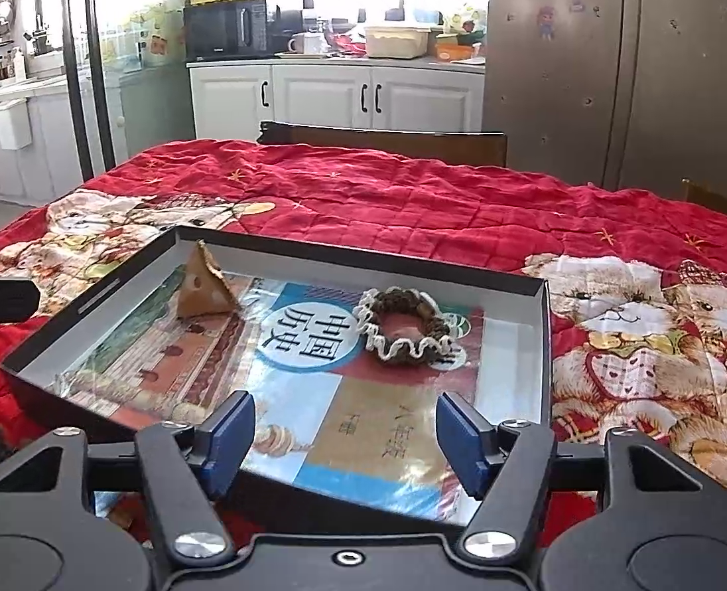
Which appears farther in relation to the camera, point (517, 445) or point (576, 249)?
point (576, 249)

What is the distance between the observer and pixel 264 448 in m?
0.259

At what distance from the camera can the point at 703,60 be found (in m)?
1.041

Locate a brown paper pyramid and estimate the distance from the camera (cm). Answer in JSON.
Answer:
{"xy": [203, 289], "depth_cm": 34.6}

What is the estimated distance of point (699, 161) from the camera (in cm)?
118.1

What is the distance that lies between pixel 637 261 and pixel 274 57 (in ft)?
6.060

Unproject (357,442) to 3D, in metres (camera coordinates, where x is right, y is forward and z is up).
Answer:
(-0.003, 0.264, -0.081)

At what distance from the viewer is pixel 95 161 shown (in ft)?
6.001

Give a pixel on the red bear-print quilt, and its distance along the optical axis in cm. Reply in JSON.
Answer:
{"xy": [649, 235], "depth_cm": 48.8}

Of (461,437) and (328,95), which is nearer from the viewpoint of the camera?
(461,437)

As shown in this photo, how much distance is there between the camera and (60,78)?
7.275ft

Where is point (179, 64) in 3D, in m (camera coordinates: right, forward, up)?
(-0.884, 2.085, 1.110)

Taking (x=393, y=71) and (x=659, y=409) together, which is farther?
(x=393, y=71)

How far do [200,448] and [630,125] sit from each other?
1.482 metres

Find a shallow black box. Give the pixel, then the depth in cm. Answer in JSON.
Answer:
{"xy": [544, 328], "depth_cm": 30.6}

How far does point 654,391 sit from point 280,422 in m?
0.242

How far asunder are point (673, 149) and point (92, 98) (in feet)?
6.993

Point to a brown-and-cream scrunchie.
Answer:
(404,328)

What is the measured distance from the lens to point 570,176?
1365 millimetres

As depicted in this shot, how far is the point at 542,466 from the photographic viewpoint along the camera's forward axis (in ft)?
0.256

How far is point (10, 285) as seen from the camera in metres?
0.165

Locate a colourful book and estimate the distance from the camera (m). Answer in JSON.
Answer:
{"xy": [298, 381], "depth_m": 0.306}
